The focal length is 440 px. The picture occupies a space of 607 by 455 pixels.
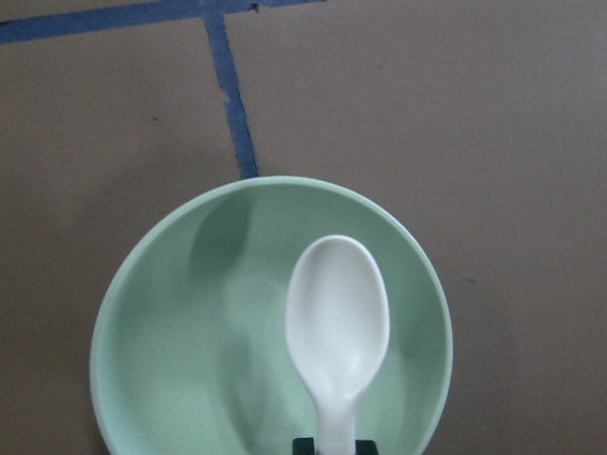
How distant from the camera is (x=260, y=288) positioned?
8.21 inches

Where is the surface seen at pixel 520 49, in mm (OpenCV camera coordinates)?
(122, -102, 248)

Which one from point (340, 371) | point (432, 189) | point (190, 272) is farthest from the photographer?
point (432, 189)

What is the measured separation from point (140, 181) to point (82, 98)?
45 mm

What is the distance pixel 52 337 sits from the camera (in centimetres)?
19.8

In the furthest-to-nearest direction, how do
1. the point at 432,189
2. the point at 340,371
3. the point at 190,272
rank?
the point at 432,189
the point at 190,272
the point at 340,371

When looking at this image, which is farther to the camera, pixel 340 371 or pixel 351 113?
pixel 351 113

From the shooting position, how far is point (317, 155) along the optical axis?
0.734ft

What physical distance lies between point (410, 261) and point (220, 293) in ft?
0.283

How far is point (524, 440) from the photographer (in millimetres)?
250

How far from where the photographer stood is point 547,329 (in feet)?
0.832

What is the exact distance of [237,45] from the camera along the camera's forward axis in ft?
0.704

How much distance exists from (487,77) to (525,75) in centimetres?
2.5

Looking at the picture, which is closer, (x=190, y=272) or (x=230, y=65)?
(x=190, y=272)

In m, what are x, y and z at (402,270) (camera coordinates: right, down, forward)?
(0.043, 0.018, 0.192)

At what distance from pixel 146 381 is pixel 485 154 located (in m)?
0.205

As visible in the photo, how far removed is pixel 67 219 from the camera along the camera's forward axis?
199 mm

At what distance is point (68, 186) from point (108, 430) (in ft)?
0.352

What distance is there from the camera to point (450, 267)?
0.240 m

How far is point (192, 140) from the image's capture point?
0.210 metres

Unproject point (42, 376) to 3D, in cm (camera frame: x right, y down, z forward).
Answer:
(-11.8, 6.6, 19.7)

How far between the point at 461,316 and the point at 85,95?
219mm

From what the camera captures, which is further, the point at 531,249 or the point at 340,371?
the point at 531,249
